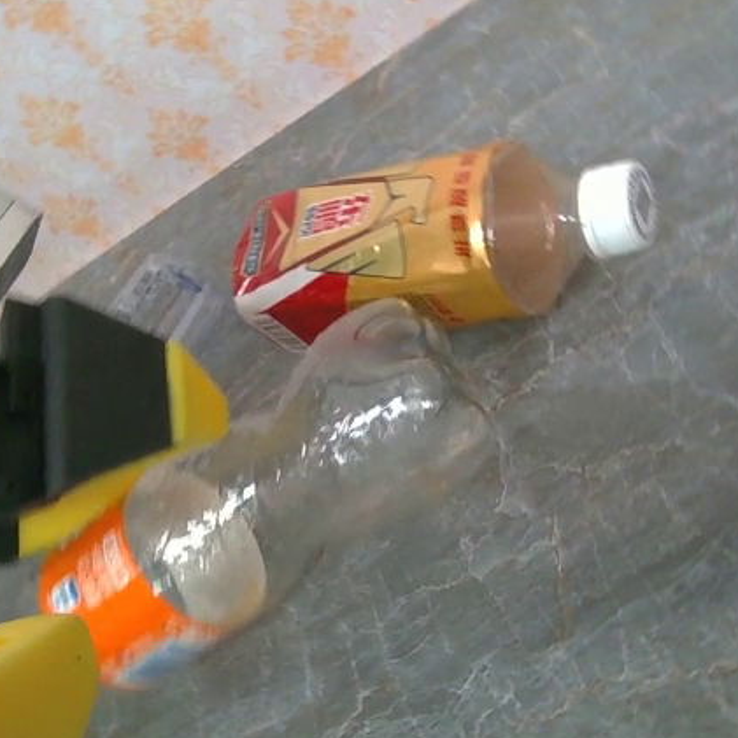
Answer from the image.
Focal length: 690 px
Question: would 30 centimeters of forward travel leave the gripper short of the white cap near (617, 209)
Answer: No.

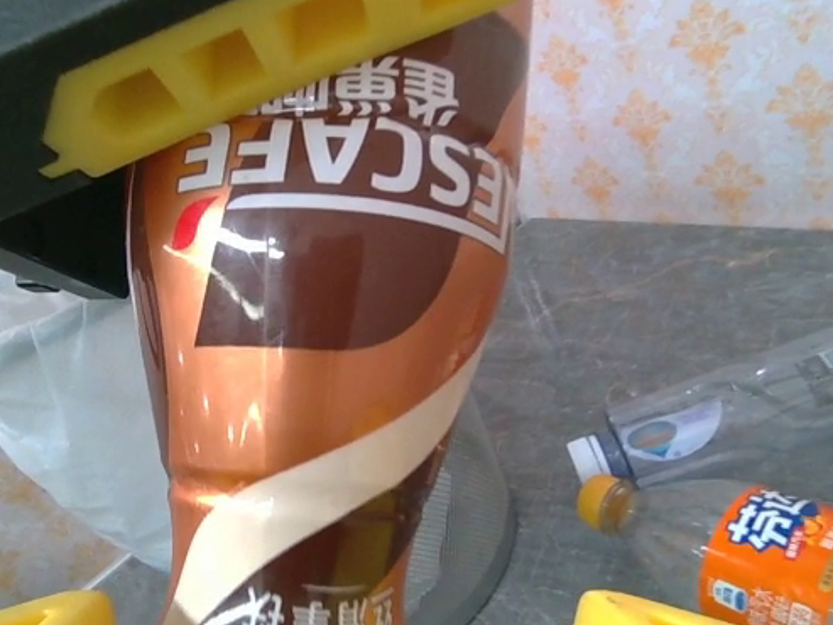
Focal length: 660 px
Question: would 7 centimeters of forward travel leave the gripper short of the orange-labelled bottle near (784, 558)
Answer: Yes.

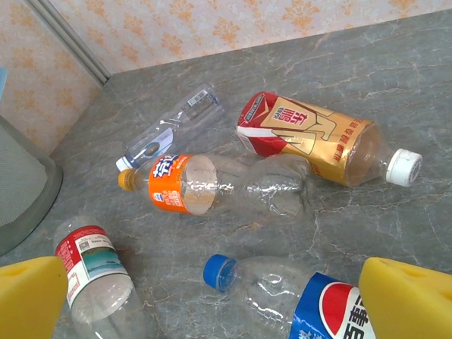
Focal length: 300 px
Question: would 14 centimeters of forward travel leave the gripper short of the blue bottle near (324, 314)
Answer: No.

